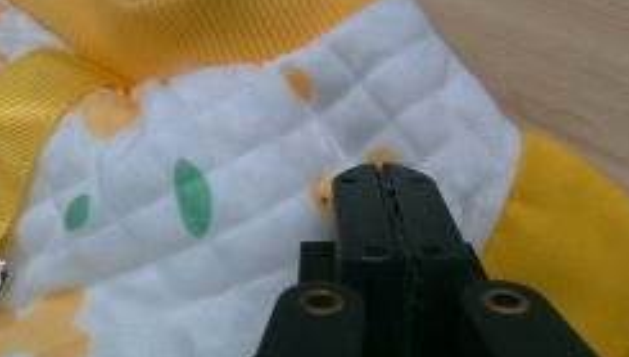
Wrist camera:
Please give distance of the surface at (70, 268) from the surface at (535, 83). Around 111 mm.
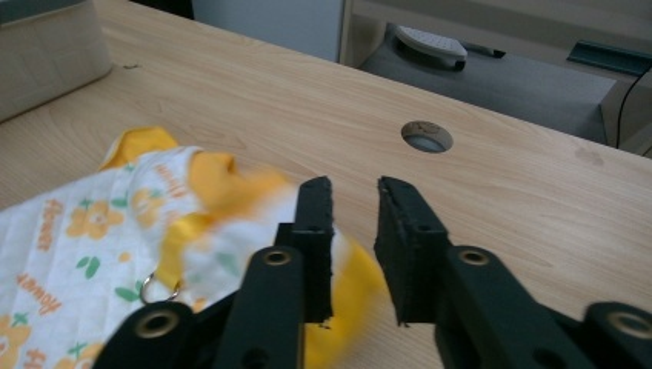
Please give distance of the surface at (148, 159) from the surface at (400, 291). Around 208 mm.
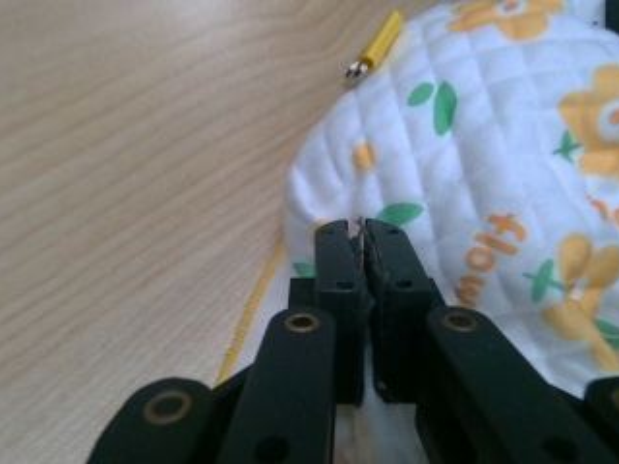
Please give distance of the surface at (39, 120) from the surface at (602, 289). Around 178 mm.
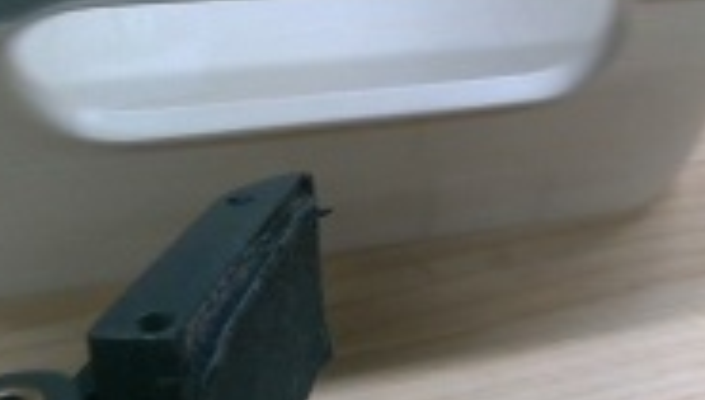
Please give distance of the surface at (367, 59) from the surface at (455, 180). Around 67 mm.
